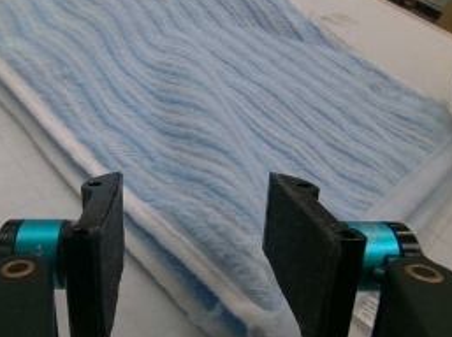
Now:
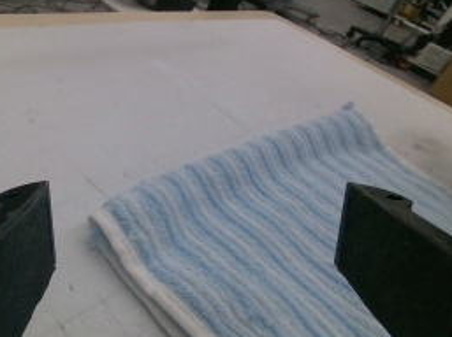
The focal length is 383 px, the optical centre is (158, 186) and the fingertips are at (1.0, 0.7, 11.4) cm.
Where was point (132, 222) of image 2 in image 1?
out of view
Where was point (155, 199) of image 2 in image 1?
[5, 3]
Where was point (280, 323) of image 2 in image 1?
[90, 85]
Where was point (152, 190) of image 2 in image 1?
out of view
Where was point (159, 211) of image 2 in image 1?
[6, 9]
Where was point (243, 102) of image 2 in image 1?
out of view
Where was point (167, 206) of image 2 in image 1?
[17, 8]
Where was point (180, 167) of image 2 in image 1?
out of view
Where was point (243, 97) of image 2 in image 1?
out of view
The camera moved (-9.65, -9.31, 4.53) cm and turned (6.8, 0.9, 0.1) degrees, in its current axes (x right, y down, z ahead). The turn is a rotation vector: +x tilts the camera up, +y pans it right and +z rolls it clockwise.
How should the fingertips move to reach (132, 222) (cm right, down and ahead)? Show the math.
Same point in image 1: out of view, so can't triangulate
Depth: about 18.7 cm
Right of the camera = (x - centre x) * depth / focal length = (132 - 158) * 18.7 / 383 = -1.3 cm
Down from the camera = (y - centre y) * depth / focal length = (222 - 186) * 18.7 / 383 = 1.8 cm
Offset = (right, down, depth) - fingertips = (-1.3, 1.8, 18.7) - (1.0, 0.7, 11.4) = (-2.3, 1.1, 7.3) cm
Between the fingers? no
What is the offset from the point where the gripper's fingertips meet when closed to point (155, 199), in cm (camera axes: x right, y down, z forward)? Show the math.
Same point in image 1: (5, 3)
Lens distortion: small
With the camera's turn undone = (5, 3) rotated by (-6.8, -0.9, -0.1) degrees = (5, 55)
Parallax in x = 5 - 155 = -150 px
Pixels from centre = 5 - 158 = -153 px
Depth = (focal length * move right - pixels from centre * move ahead) / parallax = (383 * (-9.65) - (-153) * 4.53) / (-150) = (-3695.95 - (-693.09)) / (-150) = -3002.86 / (-150) = 20.0 cm
Right of the camera = (x - centre x) * depth / focal length = (155 - 158) * 20.0 / 383 = -0.2 cm
Down from the camera = (y - centre y) * depth / focal length = (199 - 186) * 20.0 / 383 = 0.7 cm
Offset = (right, down, depth) - fingertips = (-0.2, 0.7, 20.0) - (1.0, 0.7, 11.4) = (-1.2, 0.0, 8.6) cm
Between the fingers? no
